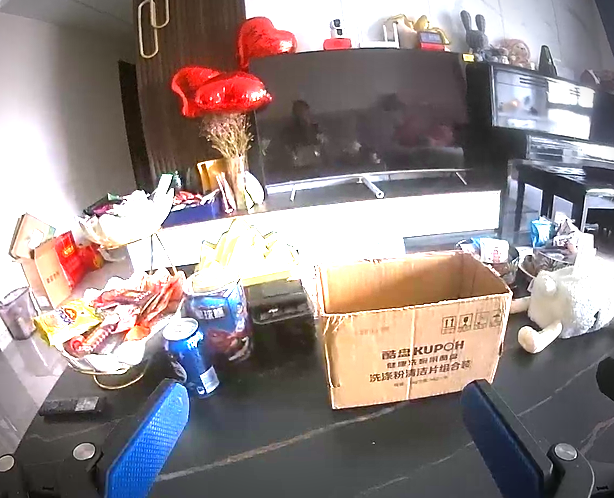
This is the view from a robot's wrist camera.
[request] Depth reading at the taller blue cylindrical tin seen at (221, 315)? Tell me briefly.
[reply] I'd estimate 480 mm.
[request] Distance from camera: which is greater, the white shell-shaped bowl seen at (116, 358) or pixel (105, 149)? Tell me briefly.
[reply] Pixel (105, 149) is further.
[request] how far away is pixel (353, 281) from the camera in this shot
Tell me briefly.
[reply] Roughly 486 mm.
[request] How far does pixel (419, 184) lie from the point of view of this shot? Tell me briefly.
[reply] Depth: 1691 mm.
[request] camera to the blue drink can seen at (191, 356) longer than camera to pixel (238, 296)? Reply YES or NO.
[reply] NO
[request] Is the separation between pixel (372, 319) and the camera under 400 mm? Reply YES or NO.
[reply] YES
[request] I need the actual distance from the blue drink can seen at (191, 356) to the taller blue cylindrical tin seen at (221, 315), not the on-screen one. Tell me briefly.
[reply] About 83 mm apart.
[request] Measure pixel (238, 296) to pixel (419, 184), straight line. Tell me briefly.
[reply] I get 1449 mm.
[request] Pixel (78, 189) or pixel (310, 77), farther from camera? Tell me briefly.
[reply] The more distant is pixel (78, 189).
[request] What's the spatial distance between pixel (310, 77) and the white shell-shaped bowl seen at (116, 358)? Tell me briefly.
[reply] Somewhere around 1570 mm.
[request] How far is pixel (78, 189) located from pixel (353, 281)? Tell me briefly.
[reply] Estimated: 2954 mm.
